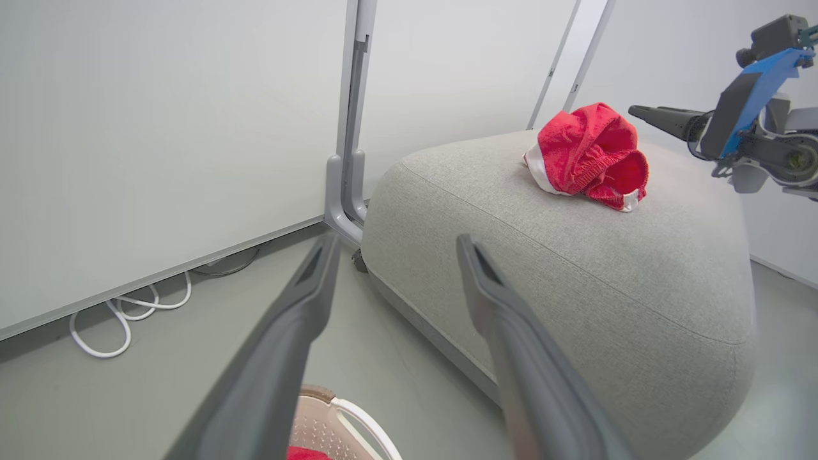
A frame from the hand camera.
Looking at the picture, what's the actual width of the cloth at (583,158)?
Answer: About 15 cm, judging by the image.
